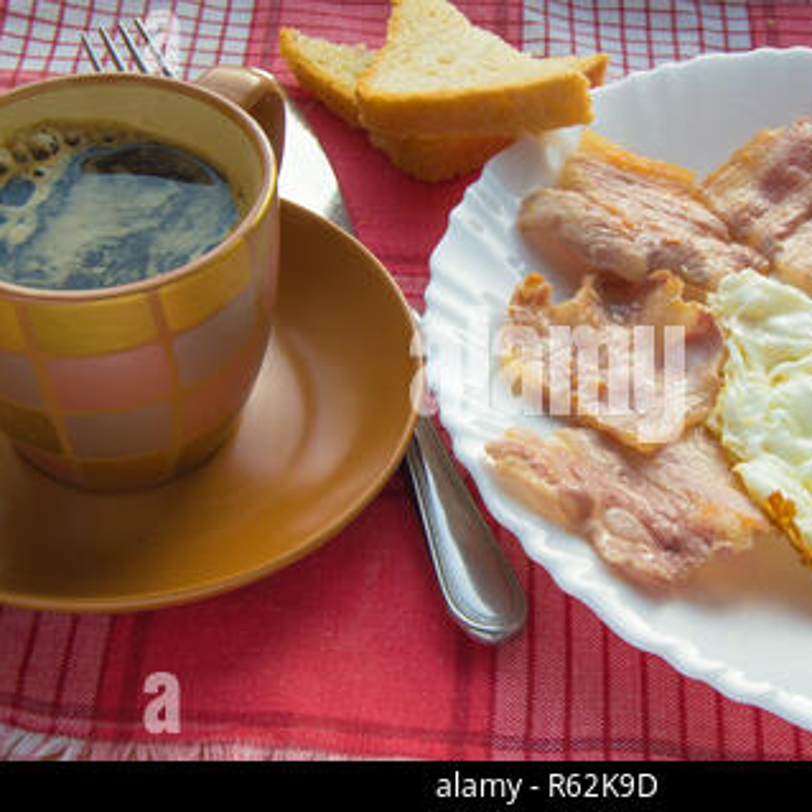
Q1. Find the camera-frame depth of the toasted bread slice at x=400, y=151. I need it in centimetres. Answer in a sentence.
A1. Looking through the camera, the toasted bread slice at x=400, y=151 is about 48.0 centimetres away.

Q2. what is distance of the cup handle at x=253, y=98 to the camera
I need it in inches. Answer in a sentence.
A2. The distance from the camera to the cup handle at x=253, y=98 is 15.3 inches.

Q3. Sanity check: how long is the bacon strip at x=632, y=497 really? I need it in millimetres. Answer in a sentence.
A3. The actual length of the bacon strip at x=632, y=497 is close to 65 millimetres.

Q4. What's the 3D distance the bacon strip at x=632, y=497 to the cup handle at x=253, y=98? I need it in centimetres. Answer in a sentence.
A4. The Euclidean distance from the bacon strip at x=632, y=497 to the cup handle at x=253, y=98 measures 12.5 centimetres.

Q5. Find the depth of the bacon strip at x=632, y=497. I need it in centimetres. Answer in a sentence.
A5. Measured from the camera, the bacon strip at x=632, y=497 is 38.5 centimetres away.

